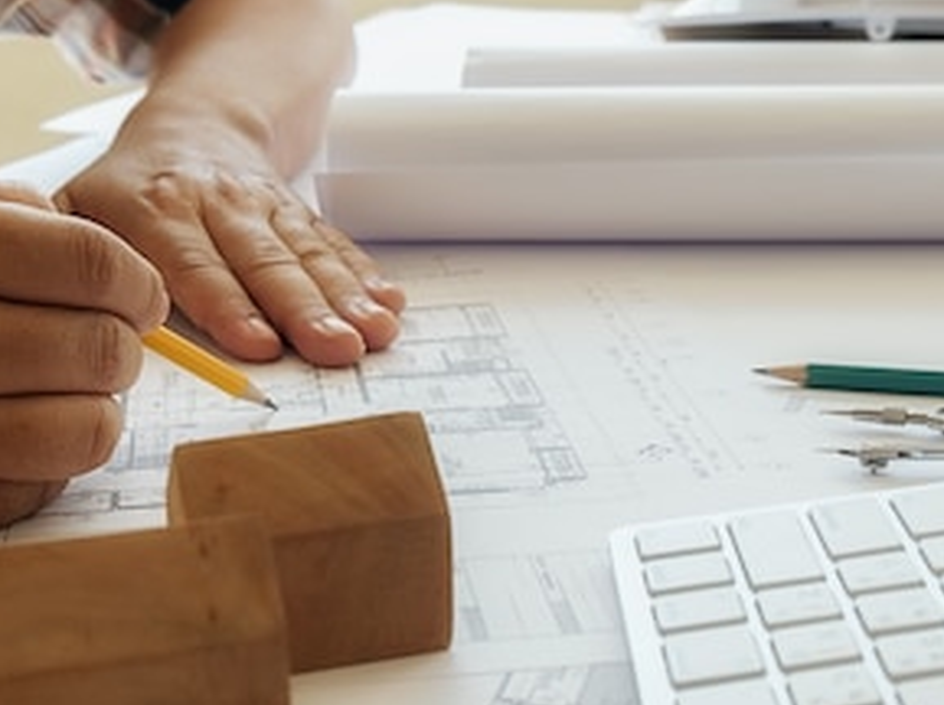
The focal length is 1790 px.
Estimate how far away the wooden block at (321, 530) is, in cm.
45.1
